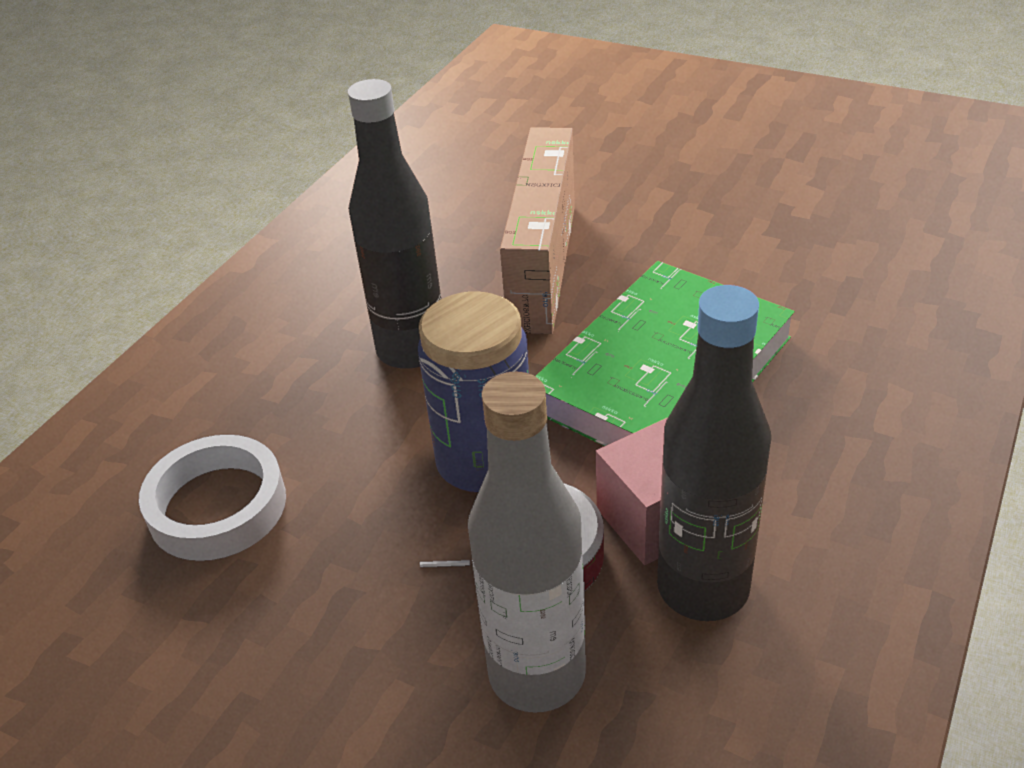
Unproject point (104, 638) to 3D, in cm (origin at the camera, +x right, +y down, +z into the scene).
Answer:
(-26.4, 16.5, 70.5)

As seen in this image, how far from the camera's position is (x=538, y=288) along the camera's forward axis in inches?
34.39

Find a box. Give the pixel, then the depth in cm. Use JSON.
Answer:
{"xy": [539, 228], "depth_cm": 87.0}

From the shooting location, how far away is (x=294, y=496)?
788 millimetres

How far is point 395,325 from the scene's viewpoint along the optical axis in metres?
0.85

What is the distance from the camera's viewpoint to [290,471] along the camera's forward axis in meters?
0.81

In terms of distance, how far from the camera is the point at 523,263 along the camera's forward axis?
2.818ft

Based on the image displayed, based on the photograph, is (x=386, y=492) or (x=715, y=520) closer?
(x=715, y=520)

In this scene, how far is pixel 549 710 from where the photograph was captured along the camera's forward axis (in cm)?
64.7

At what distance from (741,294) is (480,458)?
255mm

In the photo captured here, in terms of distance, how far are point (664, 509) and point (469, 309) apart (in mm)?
187

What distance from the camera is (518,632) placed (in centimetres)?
59.3

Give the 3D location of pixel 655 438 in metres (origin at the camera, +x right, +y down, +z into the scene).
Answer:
(0.096, 0.036, 0.726)

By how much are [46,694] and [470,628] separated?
26.6 cm

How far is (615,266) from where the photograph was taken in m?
0.97

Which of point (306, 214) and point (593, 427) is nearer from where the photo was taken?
point (593, 427)

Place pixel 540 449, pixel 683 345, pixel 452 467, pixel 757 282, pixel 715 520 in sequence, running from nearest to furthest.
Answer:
pixel 540 449, pixel 715 520, pixel 452 467, pixel 683 345, pixel 757 282

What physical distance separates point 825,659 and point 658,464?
15.7 cm
